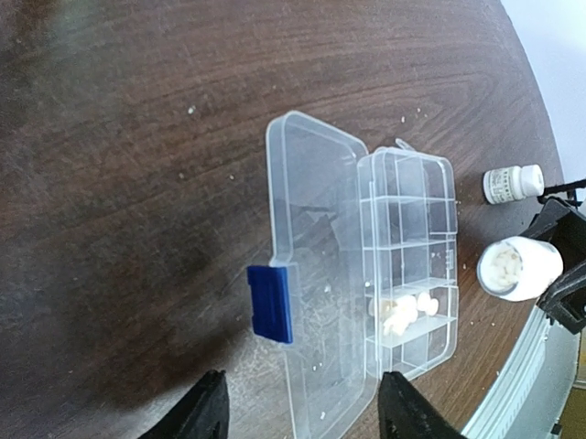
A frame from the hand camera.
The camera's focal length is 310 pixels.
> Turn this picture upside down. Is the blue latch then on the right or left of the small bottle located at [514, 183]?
right
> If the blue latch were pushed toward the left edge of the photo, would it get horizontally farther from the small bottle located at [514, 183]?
yes
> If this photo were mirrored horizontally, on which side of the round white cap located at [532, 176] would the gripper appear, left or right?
right
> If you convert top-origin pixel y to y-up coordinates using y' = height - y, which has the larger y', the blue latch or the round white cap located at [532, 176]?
the round white cap
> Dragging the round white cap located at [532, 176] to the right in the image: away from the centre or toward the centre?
away from the centre
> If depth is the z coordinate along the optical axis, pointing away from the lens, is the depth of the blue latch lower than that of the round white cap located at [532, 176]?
yes
